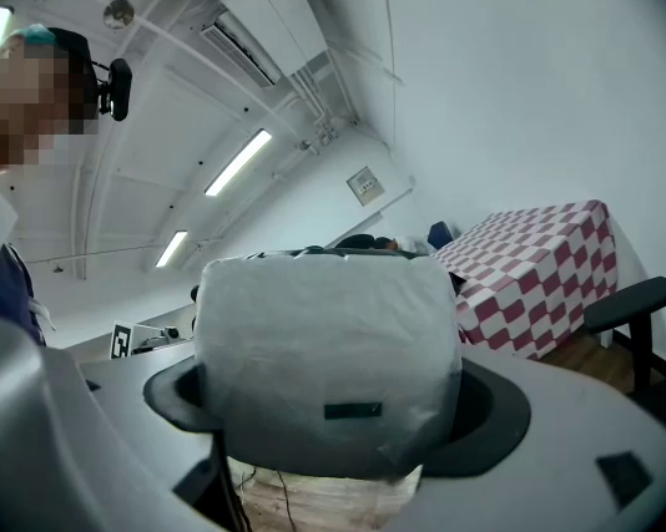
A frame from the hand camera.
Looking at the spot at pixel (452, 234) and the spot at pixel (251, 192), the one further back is the spot at pixel (251, 192).
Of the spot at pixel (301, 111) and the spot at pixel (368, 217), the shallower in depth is the spot at pixel (301, 111).
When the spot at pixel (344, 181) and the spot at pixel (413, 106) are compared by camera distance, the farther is the spot at pixel (344, 181).
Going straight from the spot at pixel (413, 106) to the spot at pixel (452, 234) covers 200 cm.
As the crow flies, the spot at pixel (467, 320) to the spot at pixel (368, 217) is 279 cm.
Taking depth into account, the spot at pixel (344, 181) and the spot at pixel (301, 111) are 136 cm apart.
